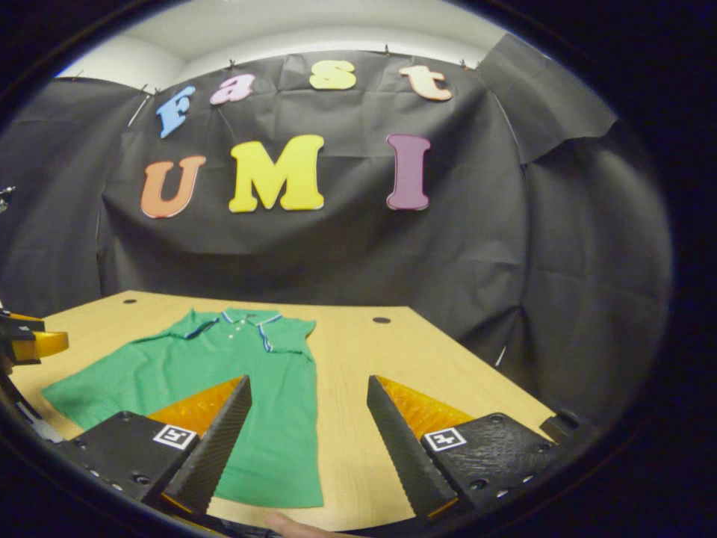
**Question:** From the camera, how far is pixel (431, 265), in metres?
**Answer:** I'd say 0.820 metres.

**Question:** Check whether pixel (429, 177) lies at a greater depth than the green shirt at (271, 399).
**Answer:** Yes.

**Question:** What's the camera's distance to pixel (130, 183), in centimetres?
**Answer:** Roughly 63.6 centimetres from the viewpoint.

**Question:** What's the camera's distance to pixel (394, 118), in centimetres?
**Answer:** Its depth is about 73.7 centimetres.

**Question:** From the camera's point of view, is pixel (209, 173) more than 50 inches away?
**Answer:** No.

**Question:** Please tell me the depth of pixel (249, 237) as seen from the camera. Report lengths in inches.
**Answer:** About 30.3 inches.

